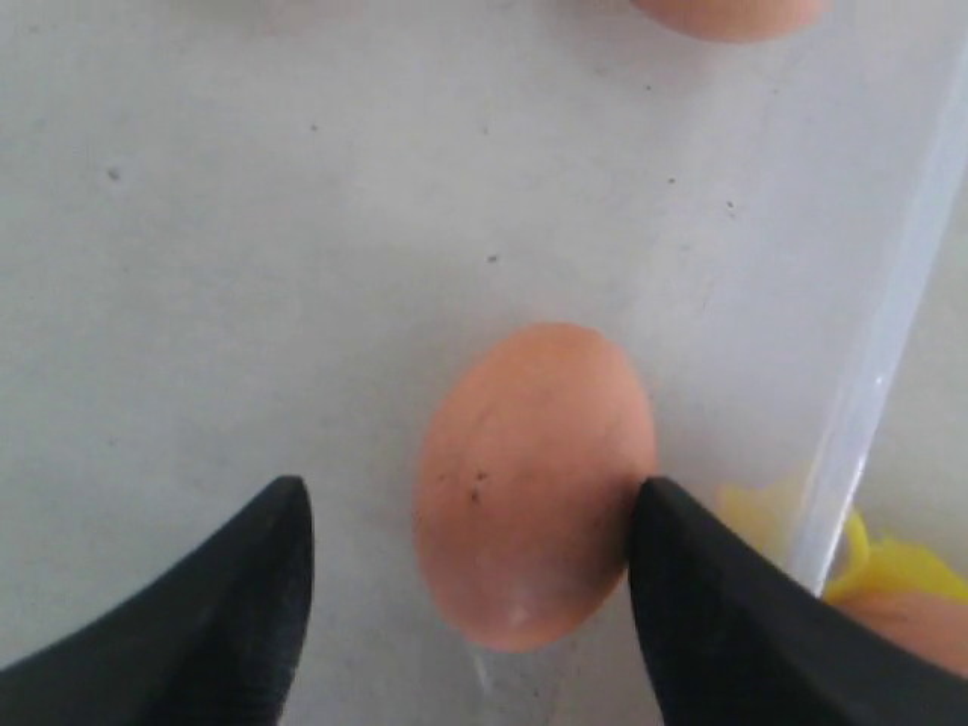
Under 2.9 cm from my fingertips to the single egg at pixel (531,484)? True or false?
True

